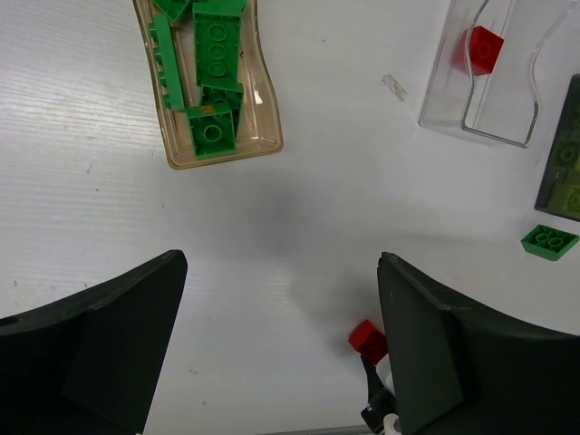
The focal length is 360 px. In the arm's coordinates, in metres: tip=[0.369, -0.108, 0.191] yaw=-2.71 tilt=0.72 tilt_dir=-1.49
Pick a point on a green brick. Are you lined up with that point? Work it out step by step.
Green brick: at (546, 242)
Where the gripper would land if it went straight down: (225, 197)
Offset right in the picture ≈ 0.362 m
Offset up in the picture ≈ -0.060 m
Picture right, in the arm's axes = (cos(yaw), sin(yaw)) = (cos(-2.71), sin(-2.71)) = (-0.908, -0.418)
Picture up, in the arm's axes = (-sin(yaw), cos(yaw)) = (0.418, -0.908)
Move = offset right × picture right + offset up × picture up = 0.362 × (-0.908, -0.418) + (-0.060) × (0.418, -0.908) = (-0.354, -0.097) m
Goal = tip + move = (0.369, -0.108) + (-0.354, -0.097) = (0.015, -0.205) m
Distance to move = √((-0.354)² + (-0.097)²) = 0.367 m
Lined up (within 0.02 m)? 0.367 ≥ 0.02, so no
